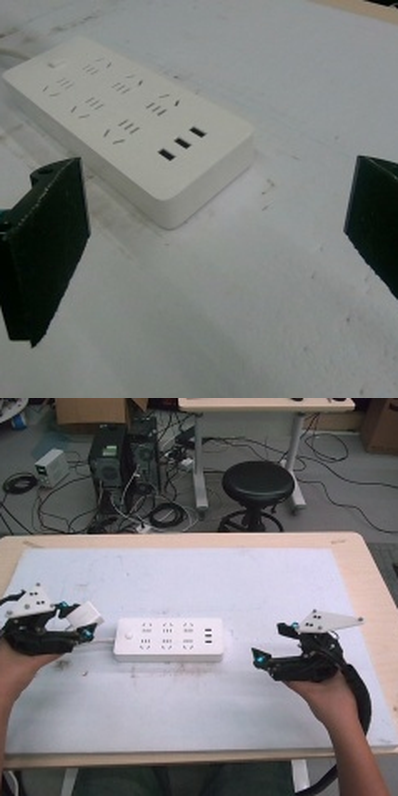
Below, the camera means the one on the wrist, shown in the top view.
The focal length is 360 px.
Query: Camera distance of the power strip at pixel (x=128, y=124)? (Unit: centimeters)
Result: 24.9 cm
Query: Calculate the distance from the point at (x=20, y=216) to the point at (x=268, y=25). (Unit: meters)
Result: 0.381 m
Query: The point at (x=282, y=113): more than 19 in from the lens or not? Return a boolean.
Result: False
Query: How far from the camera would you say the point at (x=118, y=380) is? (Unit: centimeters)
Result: 17.2 cm
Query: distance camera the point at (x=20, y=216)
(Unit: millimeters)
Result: 76 mm
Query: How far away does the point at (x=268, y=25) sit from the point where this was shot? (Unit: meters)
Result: 0.387 m
